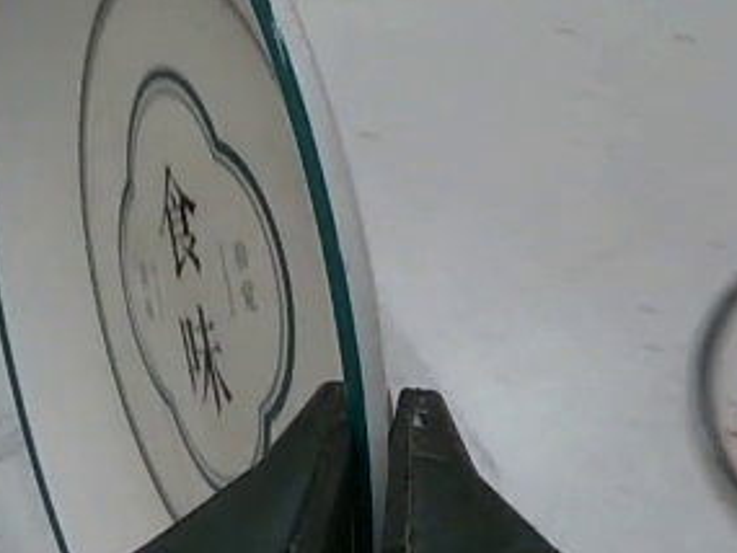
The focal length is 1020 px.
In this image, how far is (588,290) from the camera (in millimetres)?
558

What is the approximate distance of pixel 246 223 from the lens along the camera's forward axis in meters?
0.20

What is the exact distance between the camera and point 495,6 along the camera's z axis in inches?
25.66

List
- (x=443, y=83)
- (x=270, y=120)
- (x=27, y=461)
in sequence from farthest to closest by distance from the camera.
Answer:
(x=443, y=83), (x=27, y=461), (x=270, y=120)

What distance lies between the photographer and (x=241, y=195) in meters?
0.20

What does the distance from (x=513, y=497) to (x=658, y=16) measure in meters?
0.32

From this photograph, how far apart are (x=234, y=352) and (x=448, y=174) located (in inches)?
16.08

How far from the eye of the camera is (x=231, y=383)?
20.9 cm

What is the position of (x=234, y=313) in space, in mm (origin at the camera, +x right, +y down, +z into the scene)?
(-27, 8, 205)

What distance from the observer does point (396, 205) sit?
59.7 cm

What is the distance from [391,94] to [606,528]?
0.29 meters

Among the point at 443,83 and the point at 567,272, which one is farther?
the point at 443,83

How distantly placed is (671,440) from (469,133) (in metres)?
0.22

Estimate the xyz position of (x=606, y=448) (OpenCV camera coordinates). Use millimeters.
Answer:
(123, 89, 519)

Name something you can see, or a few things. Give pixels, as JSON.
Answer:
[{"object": "green-edged plate", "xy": [166, 262]}]

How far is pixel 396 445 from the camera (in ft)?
0.38

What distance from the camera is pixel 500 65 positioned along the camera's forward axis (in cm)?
63.1
